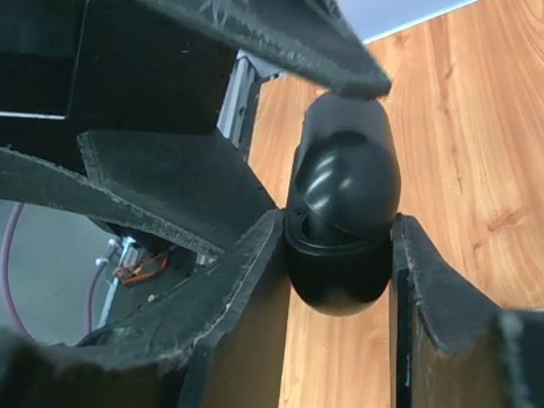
Question: Estimate how far from the lens the spot at pixel [247, 257] is.
Answer: 111 mm.

Question: Depth reading at the spot at pixel [537, 66]?
Answer: 546 mm.

Question: Is the spot at pixel [202, 4] nearer than 200 mm to the camera or not? Answer yes or no.
Answer: Yes.

Question: What's the distance from my viewpoint to the spot at pixel [228, 54]?
Answer: 191 mm.

Question: I want to know how far the spot at pixel [393, 31] is from the camera.
Answer: 764 mm.

Question: What depth would a depth sensor at the camera report for the spot at pixel [517, 51]?
Answer: 573 mm.

Question: Distance of the spot at pixel [259, 377] from the lens?
Answer: 107 mm.

